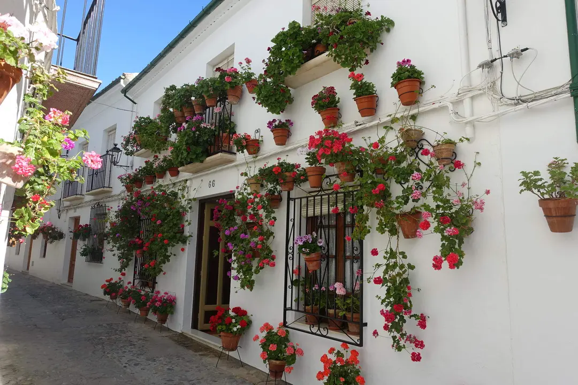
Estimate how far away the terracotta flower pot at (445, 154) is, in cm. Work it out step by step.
Opposite edges: (432, 147), (455, 147)
Real size ≈ 19.4 cm
Size in pixels = 455 − 432 = 23 px
Focal length ≈ 390 px
Depth = focal length × real size / size in pixels = 390 × 19.4 / 23 = 329.0 cm
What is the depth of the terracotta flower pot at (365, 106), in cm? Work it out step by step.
Opposite edges: (353, 99), (377, 99)
Real size ≈ 25.2 cm
Size in pixels = 377 − 353 = 24 px
Depth = focal length × real size / size in pixels = 390 × 25.2 / 24 = 409.5 cm
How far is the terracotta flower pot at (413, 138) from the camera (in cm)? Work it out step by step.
Opposite edges: (400, 134), (423, 134)
Real size ≈ 22.0 cm
Size in pixels = 423 − 400 = 23 px
Depth = focal length × real size / size in pixels = 390 × 22.0 / 23 = 373.0 cm
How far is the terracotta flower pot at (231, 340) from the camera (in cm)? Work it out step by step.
Opposite edges: (219, 336), (240, 336)
Real size ≈ 29.2 cm
Size in pixels = 240 − 219 = 21 px
Depth = focal length × real size / size in pixels = 390 × 29.2 / 21 = 542.3 cm
